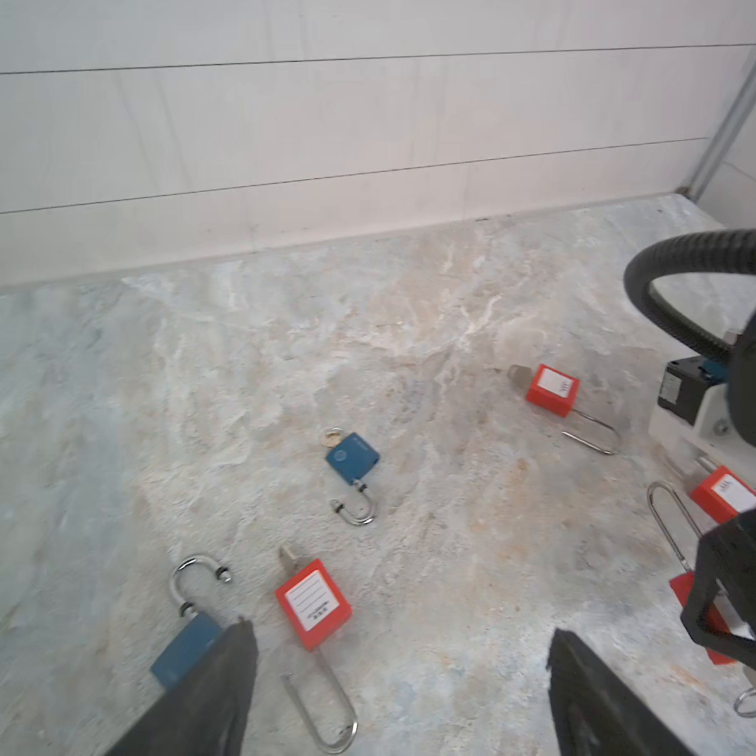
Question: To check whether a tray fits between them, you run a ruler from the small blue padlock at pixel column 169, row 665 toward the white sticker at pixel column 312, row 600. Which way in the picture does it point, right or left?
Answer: right

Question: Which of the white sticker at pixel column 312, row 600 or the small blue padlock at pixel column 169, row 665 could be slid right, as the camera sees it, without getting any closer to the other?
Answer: the white sticker

